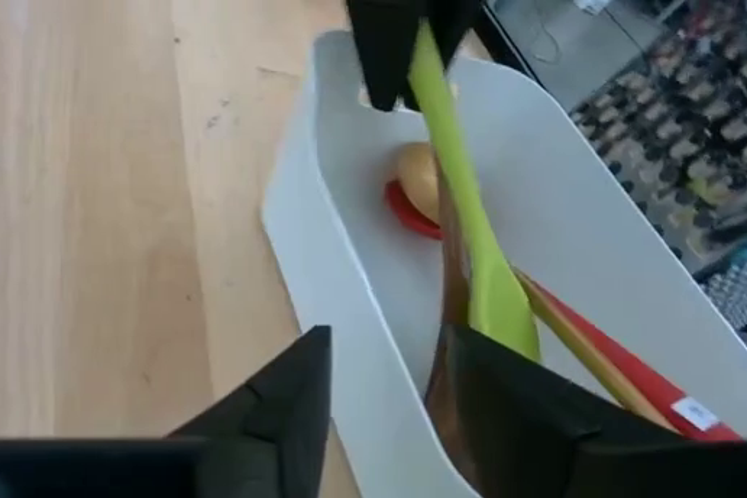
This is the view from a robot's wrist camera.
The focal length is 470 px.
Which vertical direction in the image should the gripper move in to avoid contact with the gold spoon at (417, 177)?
down
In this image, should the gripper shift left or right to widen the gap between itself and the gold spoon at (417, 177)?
left
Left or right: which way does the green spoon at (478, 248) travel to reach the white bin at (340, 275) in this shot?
left
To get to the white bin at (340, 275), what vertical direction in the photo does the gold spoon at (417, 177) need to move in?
down
